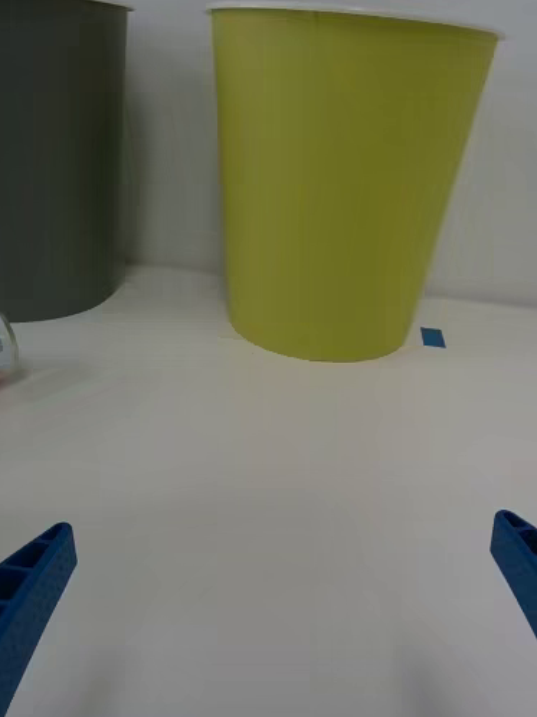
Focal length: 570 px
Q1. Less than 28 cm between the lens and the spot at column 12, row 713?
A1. Yep

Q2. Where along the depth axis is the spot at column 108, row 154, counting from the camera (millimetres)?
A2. Looks like 454 mm.

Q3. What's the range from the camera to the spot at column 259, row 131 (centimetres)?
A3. Close to 36.5 cm.

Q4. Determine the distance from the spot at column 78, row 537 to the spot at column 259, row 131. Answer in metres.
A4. They're about 0.264 m apart.

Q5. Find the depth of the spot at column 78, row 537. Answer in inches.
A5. Maybe 10.3 in.

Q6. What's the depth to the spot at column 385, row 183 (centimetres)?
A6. Close to 36.3 cm.

